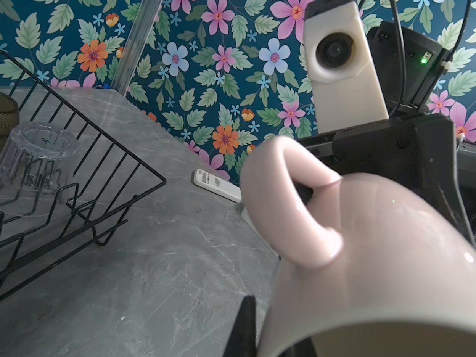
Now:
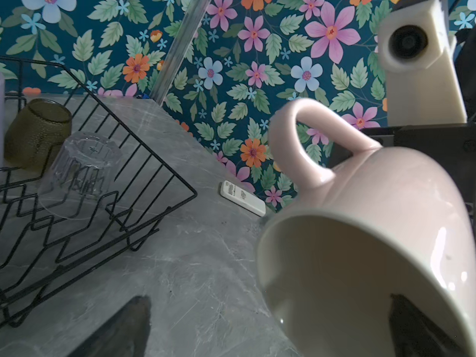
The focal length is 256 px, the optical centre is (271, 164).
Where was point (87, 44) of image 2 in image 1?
[32, 29]
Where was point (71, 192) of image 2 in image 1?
[23, 188]
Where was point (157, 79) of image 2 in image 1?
[117, 67]
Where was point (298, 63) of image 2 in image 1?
[265, 45]
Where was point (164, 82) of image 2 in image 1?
[126, 70]
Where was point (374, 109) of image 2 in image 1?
hidden
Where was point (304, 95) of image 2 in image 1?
[273, 78]
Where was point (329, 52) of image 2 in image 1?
[296, 33]
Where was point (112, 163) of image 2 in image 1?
[69, 153]
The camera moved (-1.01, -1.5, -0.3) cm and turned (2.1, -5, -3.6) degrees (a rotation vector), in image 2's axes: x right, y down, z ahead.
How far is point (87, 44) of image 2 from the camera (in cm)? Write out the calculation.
In image 1: (32, 29)
Lens distortion: small, but non-square pixels can throw off triangulation
Depth ~ 58.3 cm
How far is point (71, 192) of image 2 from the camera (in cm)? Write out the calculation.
In image 1: (23, 188)
Lens distortion: small
Without the rotation = (23, 188) rotated by (-2.1, 5, 3.6) degrees = (61, 181)
Shift in y = 181 - 192 = -11 px
Pixels from centre = 181 - 164 = 17 px
Depth = (focal length * move down - pixels from centre * move ahead) / shift = (256 * (-1.5) - 17 * (-0.3)) / (-11) = (-384 - (-5.1)) / (-11) = -378.9 / (-11) = 34.4 cm
